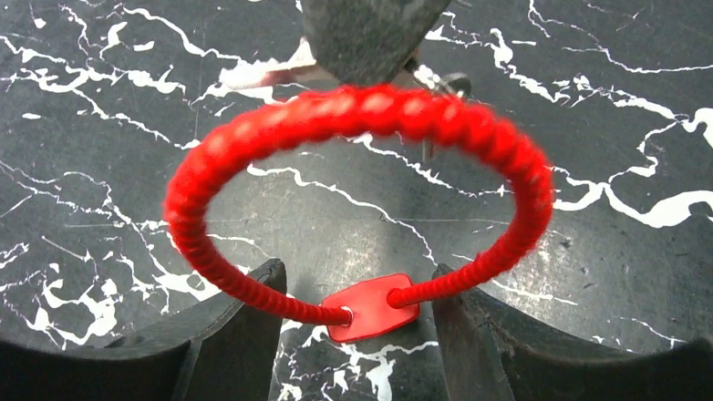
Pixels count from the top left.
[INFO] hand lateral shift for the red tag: Right 0.4 cm.
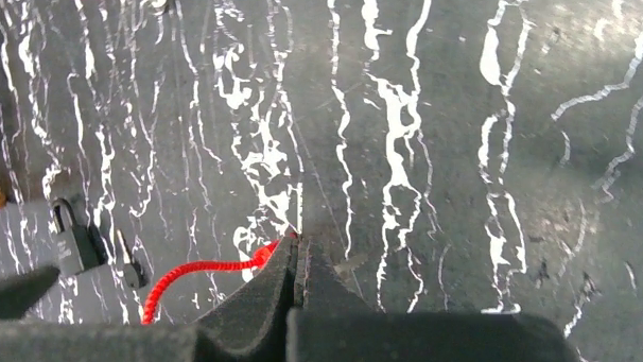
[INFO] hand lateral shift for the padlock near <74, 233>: Left 25.7 cm.
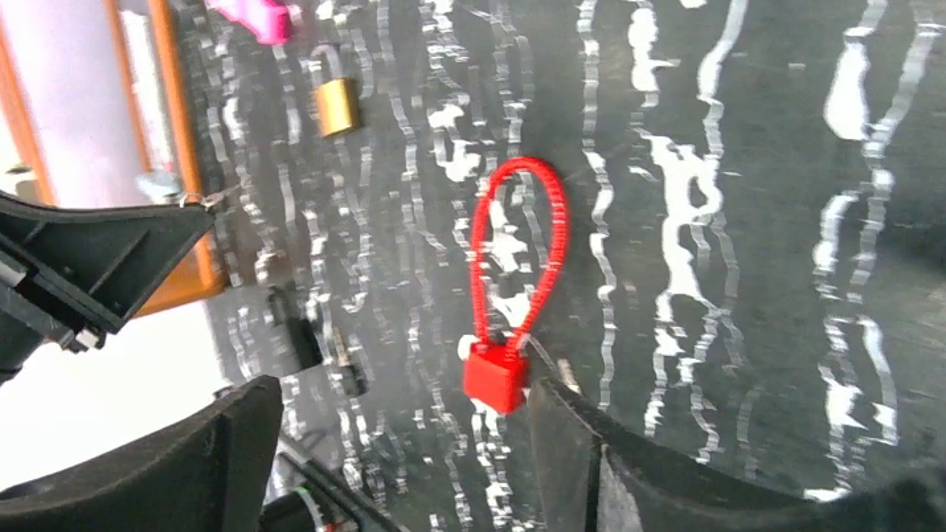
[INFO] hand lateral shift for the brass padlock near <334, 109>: Left 5.3 cm.
